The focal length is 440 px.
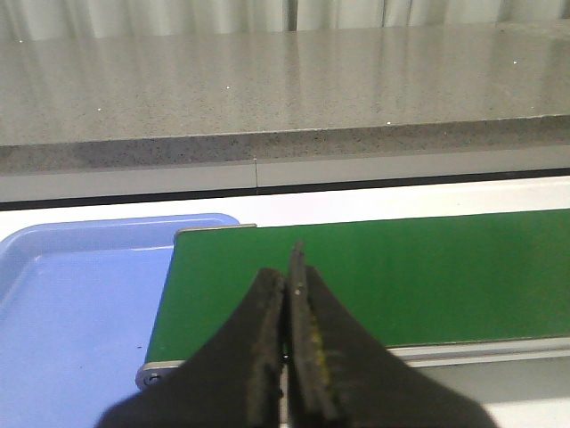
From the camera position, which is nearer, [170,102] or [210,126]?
[210,126]

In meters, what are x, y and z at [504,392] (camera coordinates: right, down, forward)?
(0.170, 0.154, 0.342)

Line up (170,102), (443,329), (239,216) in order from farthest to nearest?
(170,102) > (239,216) > (443,329)

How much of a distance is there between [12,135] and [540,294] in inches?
23.96

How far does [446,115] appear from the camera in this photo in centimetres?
58.3

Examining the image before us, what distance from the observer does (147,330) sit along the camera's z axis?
40.4cm

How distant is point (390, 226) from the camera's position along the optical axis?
0.422 m

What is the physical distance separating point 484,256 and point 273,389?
1.168ft

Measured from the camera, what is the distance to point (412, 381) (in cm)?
6.2

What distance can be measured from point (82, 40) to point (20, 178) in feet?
1.927

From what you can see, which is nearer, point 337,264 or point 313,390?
point 313,390

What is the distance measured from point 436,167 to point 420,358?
1.138 feet

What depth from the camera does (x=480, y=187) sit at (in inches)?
23.73

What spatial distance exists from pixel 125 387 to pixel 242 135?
314 mm

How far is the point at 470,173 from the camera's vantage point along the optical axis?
60.7 centimetres

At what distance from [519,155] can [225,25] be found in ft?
2.353

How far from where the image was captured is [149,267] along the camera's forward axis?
0.477 m

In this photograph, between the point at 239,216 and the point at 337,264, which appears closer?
the point at 337,264

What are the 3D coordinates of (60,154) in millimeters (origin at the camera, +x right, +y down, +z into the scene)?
(-283, -49, 551)

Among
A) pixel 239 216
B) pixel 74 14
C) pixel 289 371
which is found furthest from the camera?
pixel 74 14

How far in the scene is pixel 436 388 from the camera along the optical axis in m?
0.060

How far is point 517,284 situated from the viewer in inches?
13.74

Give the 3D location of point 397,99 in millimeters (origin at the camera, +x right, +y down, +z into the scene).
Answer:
(165, -139, 644)
